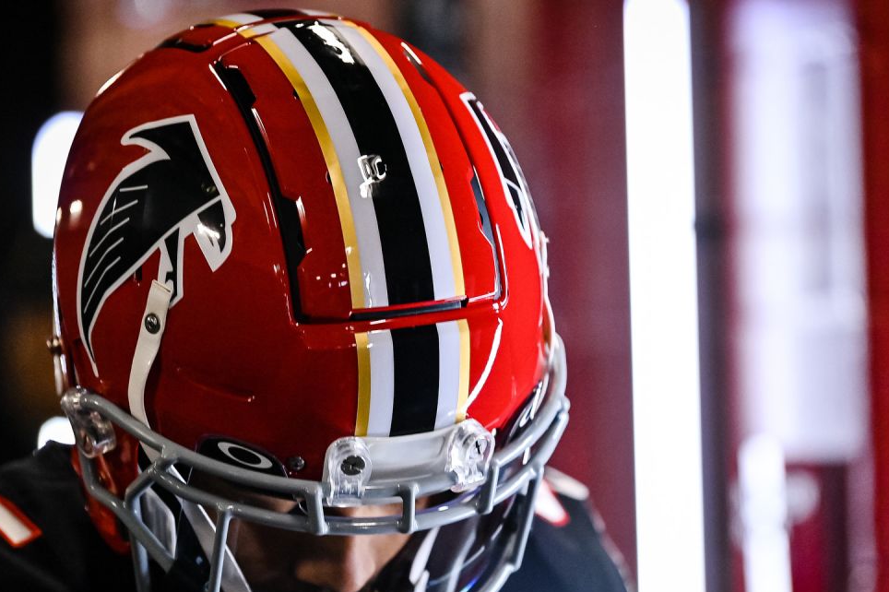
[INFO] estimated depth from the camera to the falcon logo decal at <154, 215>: 58.7 centimeters
